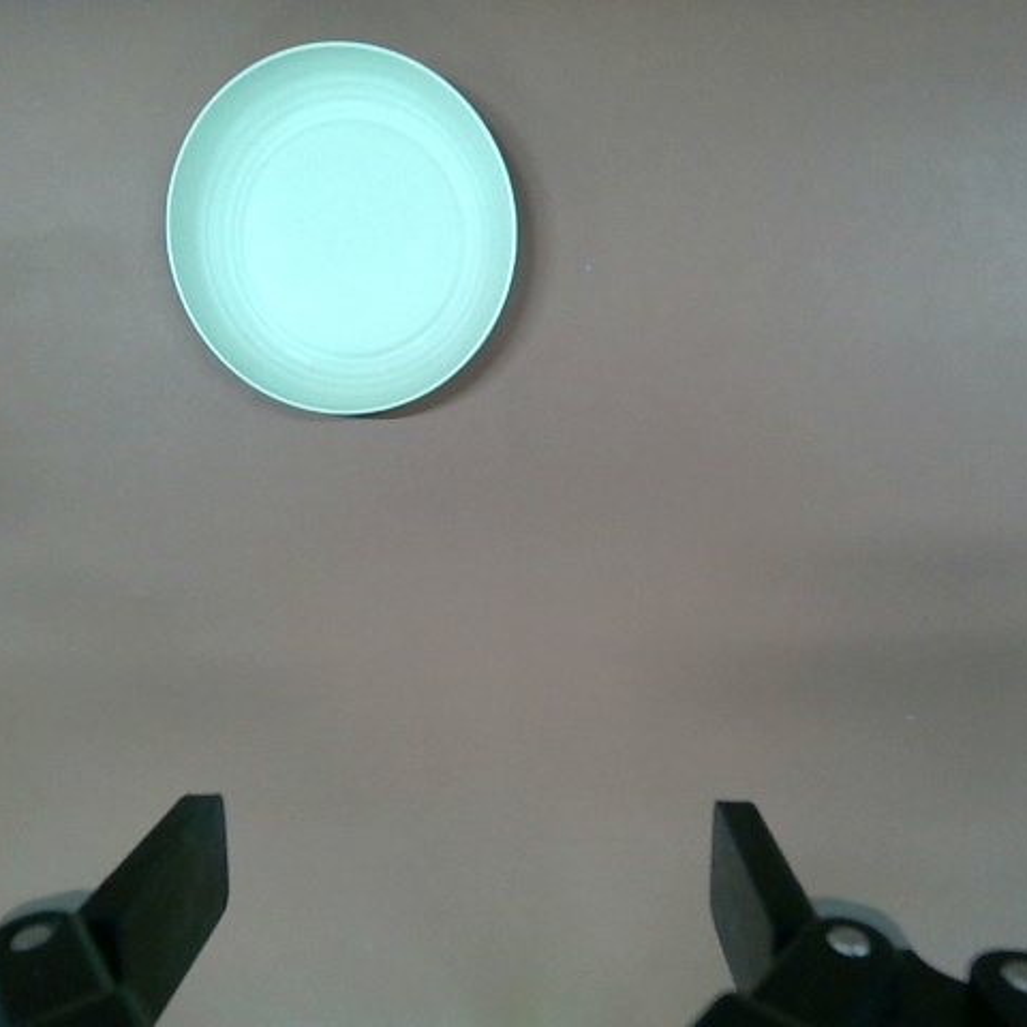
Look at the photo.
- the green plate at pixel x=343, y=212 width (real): 0.23 meters
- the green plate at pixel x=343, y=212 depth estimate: 0.54 meters
